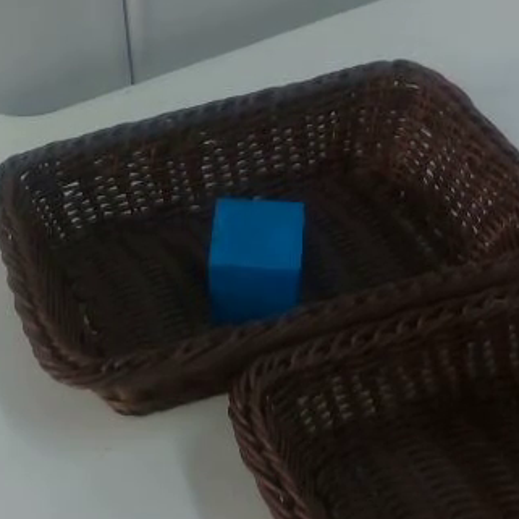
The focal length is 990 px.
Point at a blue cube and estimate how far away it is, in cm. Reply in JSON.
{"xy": [257, 233], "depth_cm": 53.9}
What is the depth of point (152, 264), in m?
0.605
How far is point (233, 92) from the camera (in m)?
0.740
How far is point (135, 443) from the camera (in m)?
0.536
